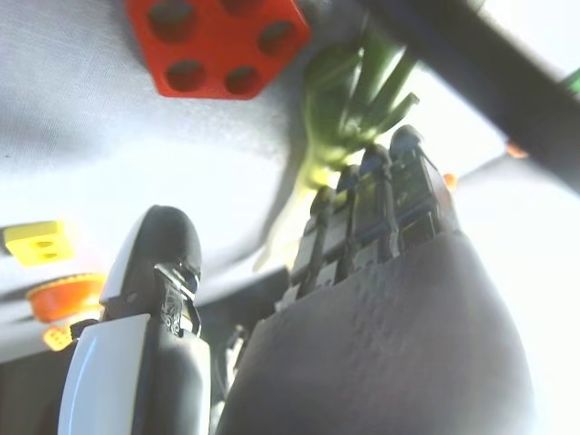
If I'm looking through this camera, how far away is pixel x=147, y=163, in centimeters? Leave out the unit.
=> 14.3
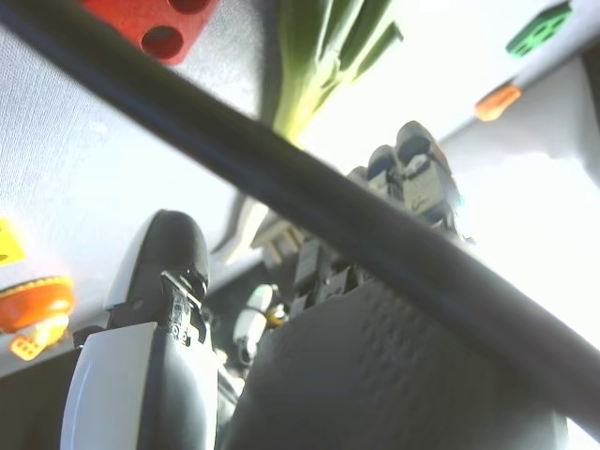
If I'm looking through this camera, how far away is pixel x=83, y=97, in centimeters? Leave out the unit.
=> 11.0
